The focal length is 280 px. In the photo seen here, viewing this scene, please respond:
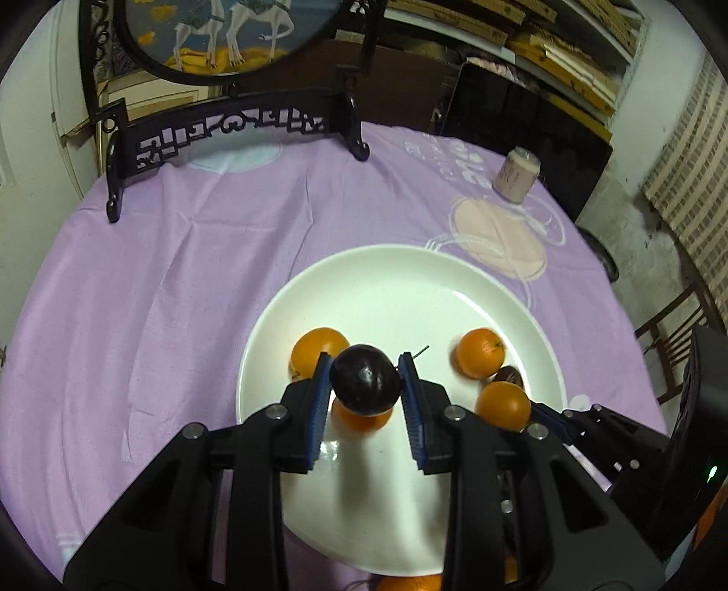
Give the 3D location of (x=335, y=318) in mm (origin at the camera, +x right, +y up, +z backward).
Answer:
(-22, -23, -218)

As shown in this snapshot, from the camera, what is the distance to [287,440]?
6.9 centimetres

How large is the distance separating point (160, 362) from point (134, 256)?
135 mm

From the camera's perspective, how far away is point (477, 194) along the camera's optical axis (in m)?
0.41

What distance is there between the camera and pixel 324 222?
293 millimetres

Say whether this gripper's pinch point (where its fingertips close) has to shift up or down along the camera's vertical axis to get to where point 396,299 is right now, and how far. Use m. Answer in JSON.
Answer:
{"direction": "up", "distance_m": 0.025}

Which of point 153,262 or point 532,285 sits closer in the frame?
point 153,262

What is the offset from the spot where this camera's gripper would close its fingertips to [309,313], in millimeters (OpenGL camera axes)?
(-40, 16, -75)

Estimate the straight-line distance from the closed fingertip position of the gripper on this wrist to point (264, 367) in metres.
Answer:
0.07

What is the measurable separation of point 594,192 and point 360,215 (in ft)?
5.26

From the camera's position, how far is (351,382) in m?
0.10

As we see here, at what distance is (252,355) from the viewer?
0.530ft

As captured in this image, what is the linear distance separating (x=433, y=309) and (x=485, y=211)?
23.1cm

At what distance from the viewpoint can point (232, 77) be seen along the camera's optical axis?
0.26 m

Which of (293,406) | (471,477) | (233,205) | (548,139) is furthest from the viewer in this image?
(548,139)

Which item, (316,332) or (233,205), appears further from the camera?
(233,205)

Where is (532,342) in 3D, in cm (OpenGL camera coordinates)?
(15.8, -5.1, -22.5)

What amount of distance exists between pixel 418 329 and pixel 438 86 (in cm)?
106.6

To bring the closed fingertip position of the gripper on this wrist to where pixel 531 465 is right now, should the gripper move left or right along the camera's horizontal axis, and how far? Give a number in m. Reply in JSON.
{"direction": "right", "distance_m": 0.044}

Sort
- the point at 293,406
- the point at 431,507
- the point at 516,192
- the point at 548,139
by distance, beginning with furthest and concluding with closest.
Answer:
the point at 548,139 > the point at 516,192 > the point at 431,507 > the point at 293,406

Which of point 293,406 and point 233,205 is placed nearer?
point 293,406

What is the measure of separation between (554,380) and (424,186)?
1.030ft

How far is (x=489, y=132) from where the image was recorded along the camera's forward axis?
3.077 ft

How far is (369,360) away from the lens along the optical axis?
0.11 metres

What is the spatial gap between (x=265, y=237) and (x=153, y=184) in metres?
0.21

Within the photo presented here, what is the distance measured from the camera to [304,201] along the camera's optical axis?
0.31 m

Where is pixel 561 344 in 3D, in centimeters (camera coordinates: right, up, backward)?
(23.1, -6.6, -26.2)
